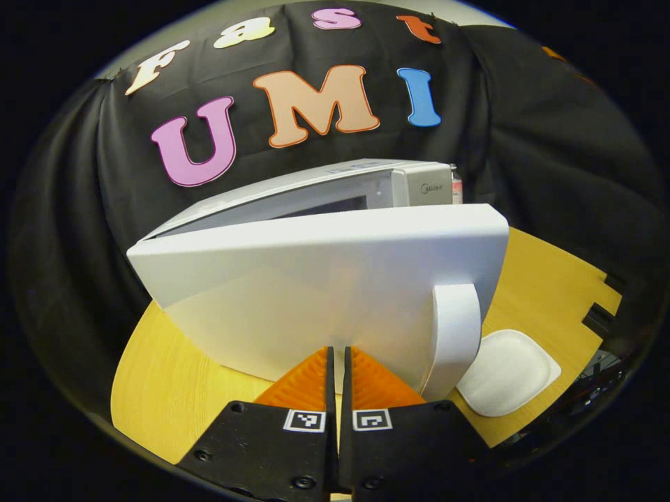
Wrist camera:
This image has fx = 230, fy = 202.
Operator: Going by depth from the camera, is the surface at (320, 93) the nearer one relative to the surface at (512, 323)?
A) Yes
B) No
Robot: B) No
Operator: Which is the far one, the surface at (483, 377) or the surface at (358, 255)?
A) the surface at (483, 377)
B) the surface at (358, 255)
Robot: A) the surface at (483, 377)
Operator: For this image, determine the depth of the surface at (468, 309).
A) 2.6 cm
B) 5.0 cm
C) 9.4 cm
D) 17.7 cm
Robot: C) 9.4 cm
Operator: Along the viewing direction, how far away is the surface at (228, 175)?
A) 56.7 cm
B) 94.6 cm
C) 20.4 cm
D) 34.0 cm
Robot: A) 56.7 cm
Operator: Determine the distance from the surface at (358, 255) to the surface at (483, 377).
A) 46.5 cm
B) 25.0 cm
Robot: B) 25.0 cm
Operator: Kindly provide the distance between the surface at (468, 309) and the surface at (320, 93).
A) 33.1 cm
B) 143.6 cm
C) 69.0 cm
D) 299.2 cm
Robot: C) 69.0 cm
Operator: Estimate the camera's range to the surface at (240, 340).
A) 79.5 cm
B) 17.8 cm
C) 37.6 cm
D) 168.2 cm
Robot: B) 17.8 cm
Operator: Between the surface at (240, 340) and the surface at (512, 323), how far is it?
A) 36.4 cm
B) 64.4 cm
Robot: A) 36.4 cm
